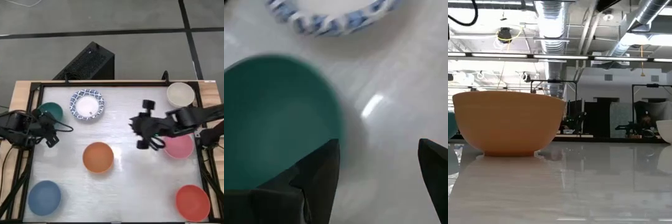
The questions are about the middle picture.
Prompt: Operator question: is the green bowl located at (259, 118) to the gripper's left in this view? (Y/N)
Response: Y

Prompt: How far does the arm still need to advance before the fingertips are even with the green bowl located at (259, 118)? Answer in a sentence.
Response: Along where the gripper points, the separation between its tips and the green bowl located at (259, 118) is 13.6 centimeters.

